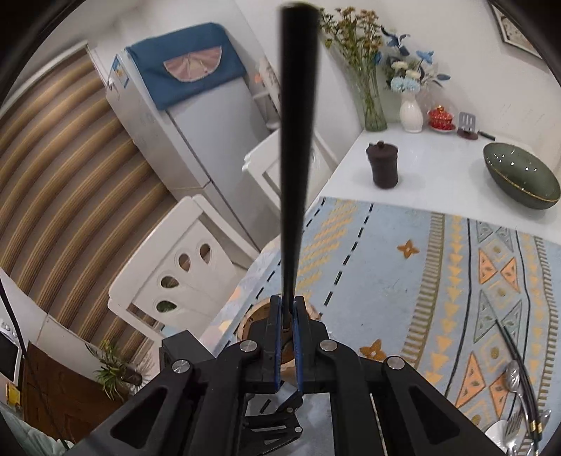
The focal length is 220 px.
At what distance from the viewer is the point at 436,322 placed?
246 millimetres

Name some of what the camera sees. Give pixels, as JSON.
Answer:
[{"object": "black chopstick", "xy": [296, 147]}]

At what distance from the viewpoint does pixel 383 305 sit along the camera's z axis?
0.305 metres

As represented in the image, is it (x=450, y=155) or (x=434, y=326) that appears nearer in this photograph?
(x=434, y=326)

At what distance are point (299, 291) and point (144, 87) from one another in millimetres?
970

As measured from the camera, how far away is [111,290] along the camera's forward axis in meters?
0.384

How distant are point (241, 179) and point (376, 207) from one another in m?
0.819

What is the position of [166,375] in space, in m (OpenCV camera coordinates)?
(-0.041, 0.045, 0.059)

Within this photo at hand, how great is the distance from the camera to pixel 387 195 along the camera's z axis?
475mm

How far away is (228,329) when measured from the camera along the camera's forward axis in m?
0.389

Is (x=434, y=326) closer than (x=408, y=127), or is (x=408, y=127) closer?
(x=434, y=326)

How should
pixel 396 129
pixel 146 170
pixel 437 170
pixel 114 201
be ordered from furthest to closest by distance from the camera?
pixel 146 170 > pixel 114 201 > pixel 396 129 > pixel 437 170

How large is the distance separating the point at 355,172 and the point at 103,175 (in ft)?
4.900

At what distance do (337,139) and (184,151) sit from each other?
670 millimetres

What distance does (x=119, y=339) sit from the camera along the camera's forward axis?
4.304 feet

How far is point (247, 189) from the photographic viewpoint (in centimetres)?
115.0

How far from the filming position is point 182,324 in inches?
21.27

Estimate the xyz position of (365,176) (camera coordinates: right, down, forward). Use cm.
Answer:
(23.8, -20.6, 55.8)
